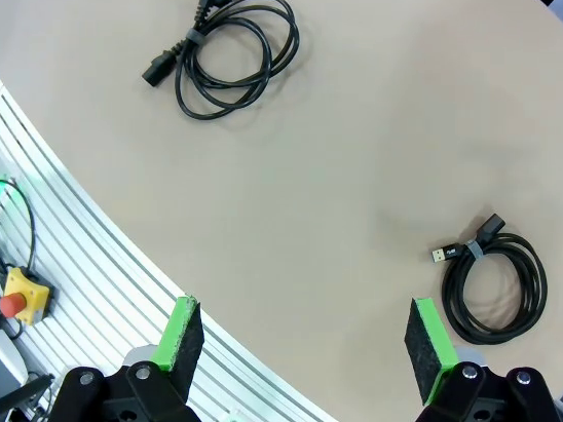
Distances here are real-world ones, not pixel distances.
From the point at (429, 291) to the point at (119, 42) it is 0.48 m.
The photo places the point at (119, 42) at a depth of 0.42 m.
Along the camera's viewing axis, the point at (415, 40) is 0.38 m out.
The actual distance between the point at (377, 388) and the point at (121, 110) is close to 0.44 m.
